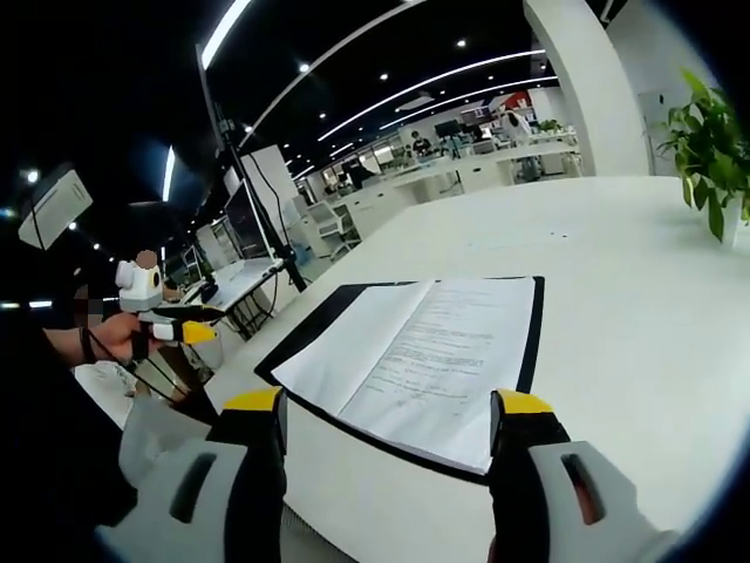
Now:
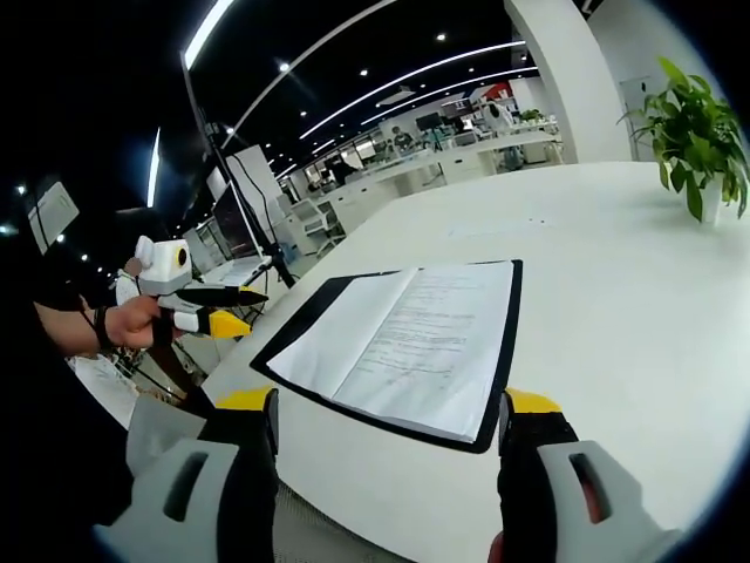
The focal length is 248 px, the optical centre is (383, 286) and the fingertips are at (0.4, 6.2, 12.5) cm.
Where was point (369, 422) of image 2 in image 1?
[376, 445]
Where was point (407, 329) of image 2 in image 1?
[420, 346]
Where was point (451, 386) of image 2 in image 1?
[466, 412]
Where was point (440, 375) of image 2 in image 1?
[454, 401]
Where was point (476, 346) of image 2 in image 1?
[494, 370]
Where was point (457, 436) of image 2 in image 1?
[469, 468]
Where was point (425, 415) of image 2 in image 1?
[437, 443]
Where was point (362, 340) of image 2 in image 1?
[373, 354]
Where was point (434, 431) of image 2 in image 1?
[445, 460]
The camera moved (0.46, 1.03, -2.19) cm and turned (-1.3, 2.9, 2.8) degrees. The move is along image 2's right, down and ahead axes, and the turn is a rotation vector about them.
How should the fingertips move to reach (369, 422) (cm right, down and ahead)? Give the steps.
Match in image 1: (376, 445)
Lens distortion: too large to triangulate
Estimated depth ~ 25.2 cm
Right of the camera ~ -1.6 cm
Down from the camera ~ 15.5 cm
Offset = (right, down, depth) - fingertips = (-1.6, 15.5, 25.2) - (0.4, 6.2, 12.5) = (-2.0, 9.3, 12.7) cm
Would closing now pinch that exact spot? no
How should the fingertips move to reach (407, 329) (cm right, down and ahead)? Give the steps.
Match in image 1: (420, 346)
Lens distortion: small
Corrected for the turn = (420, 346) rotated by (1.3, -2.9, -2.8) degrees = (410, 338)
Disparity in y = 338 - 329 = 9 px, too small to triangulate
Estimated depth ~ 35.2 cm
Right of the camera = (x - centre x) * depth / focal length = (407 - 383) * 35.2 / 248 = 3.4 cm
Down from the camera = (y - centre y) * depth / focal length = (329 - 286) * 35.2 / 248 = 6.1 cm
Offset = (right, down, depth) - fingertips = (3.4, 6.1, 35.2) - (0.4, 6.2, 12.5) = (3.0, -0.1, 22.7) cm
Would closing now pinch that exact spot? no
